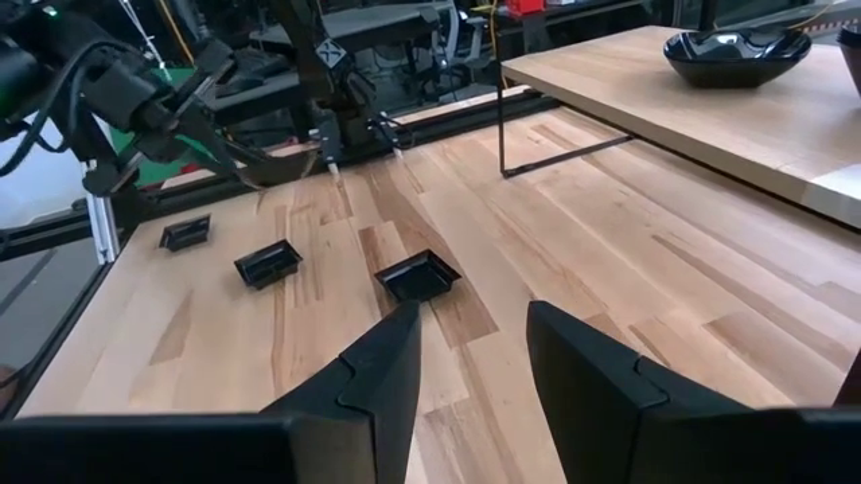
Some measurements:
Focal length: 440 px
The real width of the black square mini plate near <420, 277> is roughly 6.0 cm.
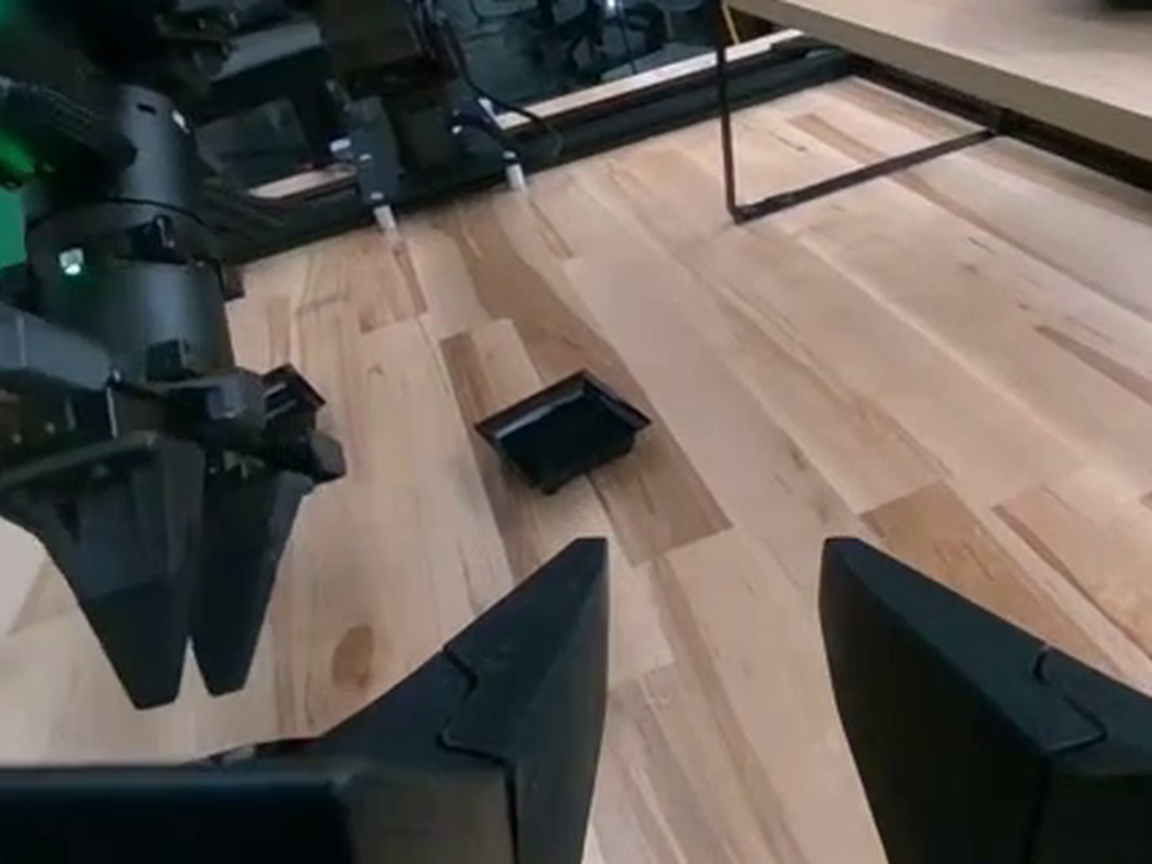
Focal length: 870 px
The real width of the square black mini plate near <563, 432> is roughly 6.1 cm.
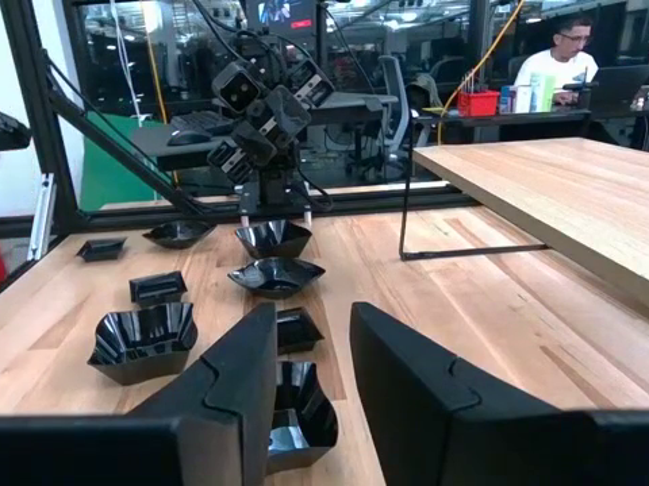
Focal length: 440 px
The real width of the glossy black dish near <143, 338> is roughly 8.6 cm.
